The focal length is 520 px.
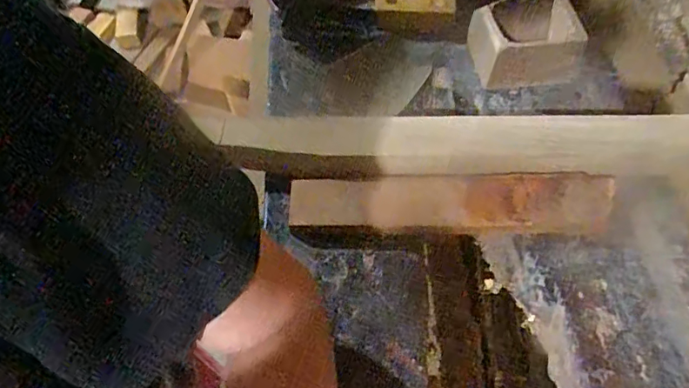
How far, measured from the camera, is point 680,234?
0.476m

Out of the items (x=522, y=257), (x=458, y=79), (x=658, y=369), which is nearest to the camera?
(x=658, y=369)

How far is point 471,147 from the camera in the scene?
1.590 ft

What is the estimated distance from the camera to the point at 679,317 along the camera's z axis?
17.07 inches

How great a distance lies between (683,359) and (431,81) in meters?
0.365

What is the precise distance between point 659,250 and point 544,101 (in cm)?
19.1

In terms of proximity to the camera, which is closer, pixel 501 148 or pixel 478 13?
pixel 501 148

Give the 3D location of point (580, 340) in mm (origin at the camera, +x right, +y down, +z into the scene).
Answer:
(193, 120, 426)

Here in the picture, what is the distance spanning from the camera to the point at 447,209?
0.465 metres

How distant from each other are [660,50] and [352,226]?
31.27 inches

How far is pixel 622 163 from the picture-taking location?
50.1 cm

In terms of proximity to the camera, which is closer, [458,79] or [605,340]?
[605,340]

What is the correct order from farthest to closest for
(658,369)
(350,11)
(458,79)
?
1. (350,11)
2. (458,79)
3. (658,369)

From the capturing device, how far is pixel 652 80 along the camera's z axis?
3.071ft

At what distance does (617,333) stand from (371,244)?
0.213 m

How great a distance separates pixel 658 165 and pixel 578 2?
0.407 metres

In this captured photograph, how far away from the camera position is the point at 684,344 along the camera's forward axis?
1.373 ft

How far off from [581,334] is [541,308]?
0.037 metres

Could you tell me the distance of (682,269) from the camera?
45.8 cm

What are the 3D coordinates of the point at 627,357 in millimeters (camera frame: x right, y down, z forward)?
(224, 129, 412)

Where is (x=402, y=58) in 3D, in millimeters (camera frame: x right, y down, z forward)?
(66, -155, 596)

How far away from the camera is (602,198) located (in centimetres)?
47.6

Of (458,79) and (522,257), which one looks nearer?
(522,257)
